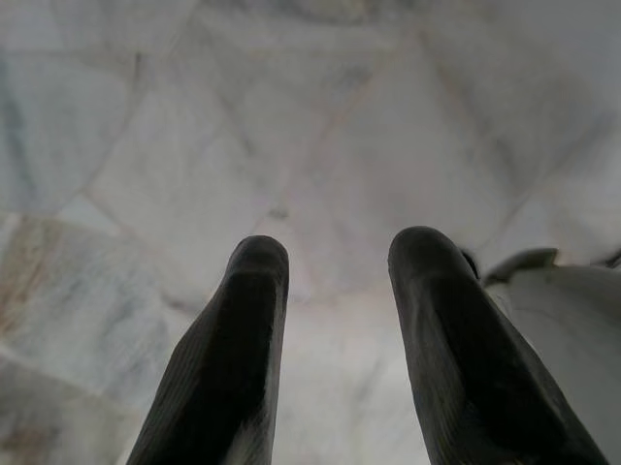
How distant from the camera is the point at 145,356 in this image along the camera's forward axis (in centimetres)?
74.4

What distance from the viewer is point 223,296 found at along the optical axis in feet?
0.23

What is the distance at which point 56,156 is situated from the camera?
785 millimetres

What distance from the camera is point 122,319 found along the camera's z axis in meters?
0.75

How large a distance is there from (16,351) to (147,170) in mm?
488

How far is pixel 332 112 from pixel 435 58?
17.7 centimetres

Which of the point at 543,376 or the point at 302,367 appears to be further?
the point at 302,367

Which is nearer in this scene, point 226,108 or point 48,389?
point 226,108

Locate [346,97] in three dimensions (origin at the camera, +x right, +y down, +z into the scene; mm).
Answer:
(54, -218, 635)

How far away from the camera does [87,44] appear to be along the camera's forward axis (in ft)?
2.54

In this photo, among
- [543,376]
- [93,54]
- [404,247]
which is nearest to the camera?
[543,376]

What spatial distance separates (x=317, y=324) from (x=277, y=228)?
0.577ft

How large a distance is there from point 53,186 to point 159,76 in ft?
1.03

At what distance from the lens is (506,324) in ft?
0.22

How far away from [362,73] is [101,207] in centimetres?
53.4

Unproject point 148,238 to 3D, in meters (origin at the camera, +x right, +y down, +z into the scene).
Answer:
(-0.299, 0.011, 0.721)

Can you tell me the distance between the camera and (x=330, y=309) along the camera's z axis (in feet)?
2.18

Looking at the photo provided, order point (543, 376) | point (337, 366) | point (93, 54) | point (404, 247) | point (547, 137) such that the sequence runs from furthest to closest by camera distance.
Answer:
point (93, 54) → point (337, 366) → point (547, 137) → point (404, 247) → point (543, 376)

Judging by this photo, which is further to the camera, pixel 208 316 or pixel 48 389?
pixel 48 389

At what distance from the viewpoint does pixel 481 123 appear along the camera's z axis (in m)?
0.60

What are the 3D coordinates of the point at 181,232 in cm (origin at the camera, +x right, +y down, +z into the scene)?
(-23.4, -0.1, 70.6)

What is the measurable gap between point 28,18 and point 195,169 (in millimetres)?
534

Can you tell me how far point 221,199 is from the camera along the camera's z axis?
2.251ft
